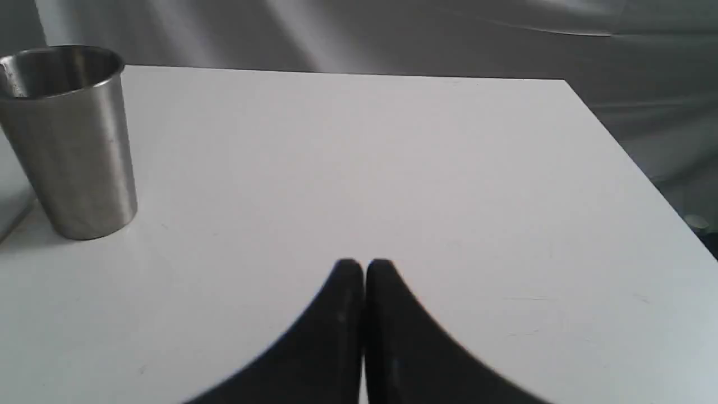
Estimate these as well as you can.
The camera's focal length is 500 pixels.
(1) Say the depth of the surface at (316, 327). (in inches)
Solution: 3.3
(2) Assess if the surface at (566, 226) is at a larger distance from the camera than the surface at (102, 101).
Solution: Yes.
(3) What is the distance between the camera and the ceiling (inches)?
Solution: Not in frame.
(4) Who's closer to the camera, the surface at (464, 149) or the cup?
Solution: cup
